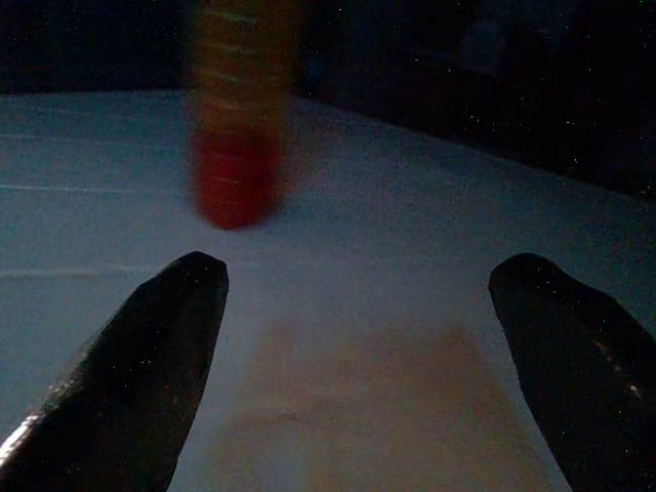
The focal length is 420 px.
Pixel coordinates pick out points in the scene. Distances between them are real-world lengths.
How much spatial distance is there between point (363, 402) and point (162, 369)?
0.111 meters

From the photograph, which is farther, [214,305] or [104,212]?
[104,212]

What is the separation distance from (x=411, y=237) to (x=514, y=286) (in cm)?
20.2

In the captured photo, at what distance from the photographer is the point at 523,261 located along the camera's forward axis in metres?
0.097

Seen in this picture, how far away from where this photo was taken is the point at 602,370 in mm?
65

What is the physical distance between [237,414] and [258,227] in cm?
14.1

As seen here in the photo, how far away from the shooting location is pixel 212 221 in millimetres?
255

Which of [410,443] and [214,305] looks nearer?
[214,305]

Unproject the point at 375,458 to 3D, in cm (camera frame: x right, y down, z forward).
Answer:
(1.6, 7.2, 13.9)

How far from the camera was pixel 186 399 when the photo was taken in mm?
73

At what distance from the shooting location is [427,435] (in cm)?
15.0

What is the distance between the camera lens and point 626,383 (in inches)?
2.40

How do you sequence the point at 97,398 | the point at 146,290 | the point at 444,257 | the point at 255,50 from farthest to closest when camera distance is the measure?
the point at 444,257 > the point at 255,50 > the point at 146,290 > the point at 97,398

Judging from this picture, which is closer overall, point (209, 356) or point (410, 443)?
point (209, 356)

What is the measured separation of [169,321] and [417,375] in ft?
0.428

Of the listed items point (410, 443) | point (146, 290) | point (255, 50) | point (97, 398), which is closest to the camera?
point (97, 398)

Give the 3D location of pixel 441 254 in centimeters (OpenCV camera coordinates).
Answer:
(7.6, 0.7, 27.6)

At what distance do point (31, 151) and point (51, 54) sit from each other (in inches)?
9.63

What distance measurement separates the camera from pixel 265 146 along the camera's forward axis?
236 millimetres

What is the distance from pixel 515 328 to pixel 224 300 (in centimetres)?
6.7

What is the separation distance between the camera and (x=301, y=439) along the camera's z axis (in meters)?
0.141

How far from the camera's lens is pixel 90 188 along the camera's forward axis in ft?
0.910

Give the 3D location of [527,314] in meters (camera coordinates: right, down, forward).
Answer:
(0.042, 0.015, 0.086)
